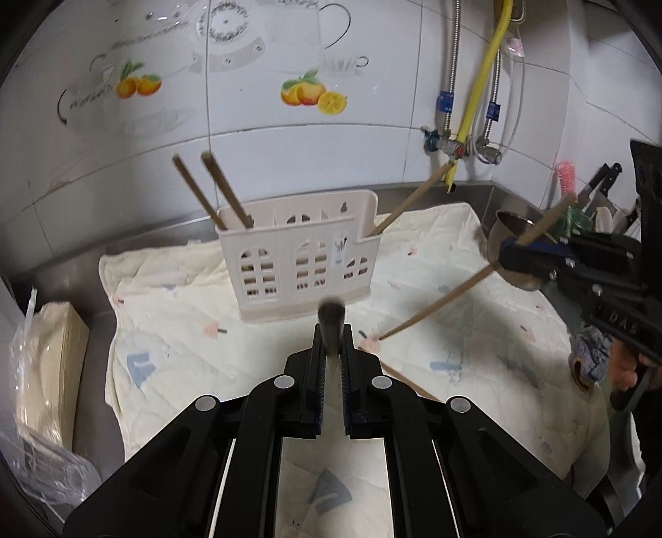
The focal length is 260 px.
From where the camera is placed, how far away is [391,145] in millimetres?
404

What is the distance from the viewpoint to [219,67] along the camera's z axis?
223 millimetres

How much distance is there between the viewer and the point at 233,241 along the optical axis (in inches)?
9.59

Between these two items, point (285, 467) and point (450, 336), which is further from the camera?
point (450, 336)

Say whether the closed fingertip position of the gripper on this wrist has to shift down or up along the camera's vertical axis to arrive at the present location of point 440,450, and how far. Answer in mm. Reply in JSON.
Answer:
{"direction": "down", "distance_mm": 22}

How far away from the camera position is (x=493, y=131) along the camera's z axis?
471 millimetres

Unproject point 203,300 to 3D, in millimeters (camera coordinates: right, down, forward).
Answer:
(-191, 49, 337)

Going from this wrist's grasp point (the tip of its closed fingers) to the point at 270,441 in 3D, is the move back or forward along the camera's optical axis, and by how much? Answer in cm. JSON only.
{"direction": "back", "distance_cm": 7.7}

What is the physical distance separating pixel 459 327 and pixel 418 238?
0.212 meters

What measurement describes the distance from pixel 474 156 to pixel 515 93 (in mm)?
232

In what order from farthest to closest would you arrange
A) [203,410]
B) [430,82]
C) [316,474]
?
1. [430,82]
2. [316,474]
3. [203,410]

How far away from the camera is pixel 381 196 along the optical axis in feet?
1.409

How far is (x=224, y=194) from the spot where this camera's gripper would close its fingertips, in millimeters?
127

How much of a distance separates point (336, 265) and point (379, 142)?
236mm

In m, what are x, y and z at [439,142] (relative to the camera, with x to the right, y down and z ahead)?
(0.196, -0.232, 0.403)

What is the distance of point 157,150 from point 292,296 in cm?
27.2

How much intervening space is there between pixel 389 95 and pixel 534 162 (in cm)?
40.9

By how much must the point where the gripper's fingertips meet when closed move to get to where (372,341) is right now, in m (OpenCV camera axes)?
(0.051, 0.060, 0.184)

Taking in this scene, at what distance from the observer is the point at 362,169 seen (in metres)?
0.412

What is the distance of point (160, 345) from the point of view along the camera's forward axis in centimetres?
27.0

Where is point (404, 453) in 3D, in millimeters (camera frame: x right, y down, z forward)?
(17, 46, 49)

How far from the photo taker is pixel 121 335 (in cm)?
25.8

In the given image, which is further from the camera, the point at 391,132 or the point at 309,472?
the point at 391,132

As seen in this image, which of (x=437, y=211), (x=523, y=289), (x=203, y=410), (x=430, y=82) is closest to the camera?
(x=203, y=410)

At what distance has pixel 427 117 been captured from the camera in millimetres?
390

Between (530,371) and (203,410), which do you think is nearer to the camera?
(203,410)

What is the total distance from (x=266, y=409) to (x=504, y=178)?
722 mm
